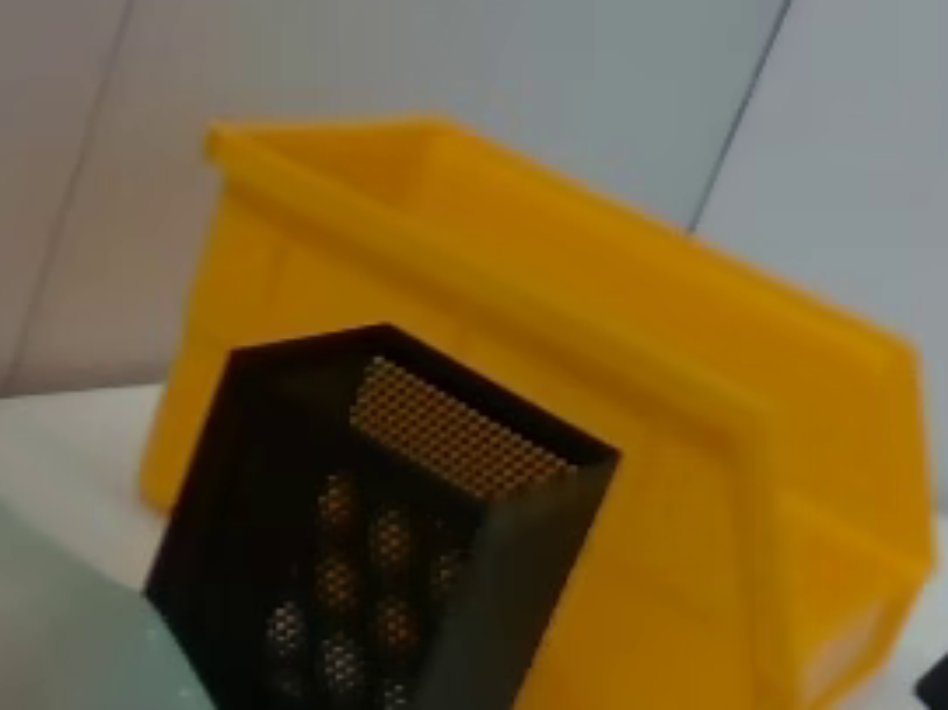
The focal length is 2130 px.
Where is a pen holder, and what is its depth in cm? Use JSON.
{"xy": [369, 610], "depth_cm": 46.0}
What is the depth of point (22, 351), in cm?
70.8
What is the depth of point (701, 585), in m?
0.557
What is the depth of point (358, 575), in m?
0.460
